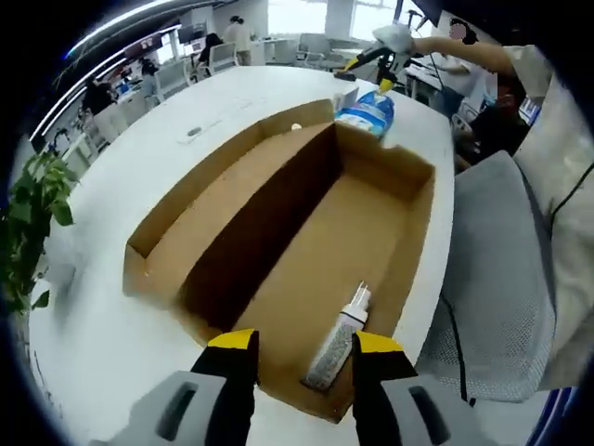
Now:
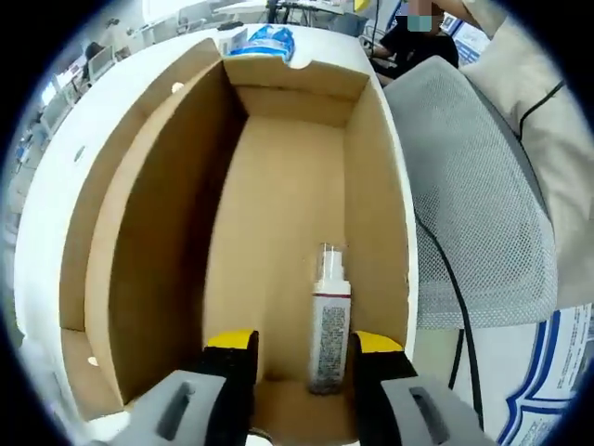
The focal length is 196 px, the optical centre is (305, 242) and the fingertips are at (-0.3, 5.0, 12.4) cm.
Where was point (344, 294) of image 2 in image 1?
[361, 320]
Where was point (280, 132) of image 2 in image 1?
[361, 192]
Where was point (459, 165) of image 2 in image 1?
[496, 253]
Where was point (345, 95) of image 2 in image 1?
[415, 178]
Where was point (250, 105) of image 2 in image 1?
[345, 161]
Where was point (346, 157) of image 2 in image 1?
[403, 227]
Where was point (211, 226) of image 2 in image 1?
[283, 249]
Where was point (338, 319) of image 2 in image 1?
[348, 334]
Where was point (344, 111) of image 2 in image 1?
[412, 190]
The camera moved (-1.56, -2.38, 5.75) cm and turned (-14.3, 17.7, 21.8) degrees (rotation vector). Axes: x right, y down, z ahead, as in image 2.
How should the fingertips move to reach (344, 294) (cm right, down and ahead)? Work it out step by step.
Same point in image 1: (361, 320)
Lens distortion: too large to triangulate
Depth by eye ≈ 13.8 cm
Right of the camera ≈ 2.9 cm
Down from the camera ≈ 3.8 cm
Offset = (right, down, depth) - fingertips = (2.9, 3.8, 13.8) - (-0.3, 5.0, 12.4) = (3.2, -1.2, 1.4) cm
Would closing now pinch that exact spot? maybe
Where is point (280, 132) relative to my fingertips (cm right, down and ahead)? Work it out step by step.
Same point in image 1: (361, 192)
Lens distortion: too large to triangulate
Depth by eye ≈ 20.1 cm
Right of the camera ≈ -2.9 cm
Down from the camera ≈ -12.8 cm
Offset = (right, down, depth) - fingertips = (-2.9, -12.8, 20.1) - (-0.3, 5.0, 12.4) = (-2.6, -17.8, 7.7) cm
Would closing now pinch that exact spot? no
